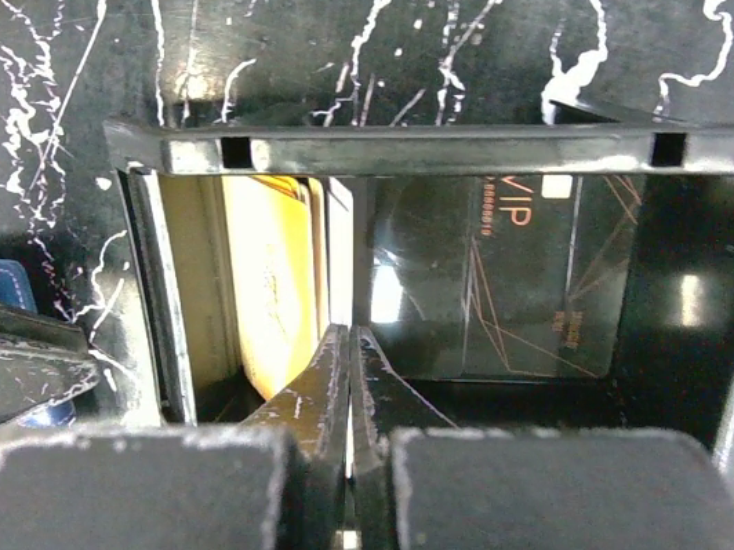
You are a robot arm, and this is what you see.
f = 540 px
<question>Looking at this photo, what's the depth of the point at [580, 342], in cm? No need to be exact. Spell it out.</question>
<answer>Twenty-one centimetres.</answer>
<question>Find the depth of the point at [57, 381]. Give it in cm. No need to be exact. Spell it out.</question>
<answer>Seventeen centimetres.</answer>
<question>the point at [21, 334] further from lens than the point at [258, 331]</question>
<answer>No.</answer>
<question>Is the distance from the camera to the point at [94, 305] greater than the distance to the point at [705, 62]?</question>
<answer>Yes.</answer>
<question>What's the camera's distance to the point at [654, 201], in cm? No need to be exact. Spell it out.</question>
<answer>Eighteen centimetres.</answer>
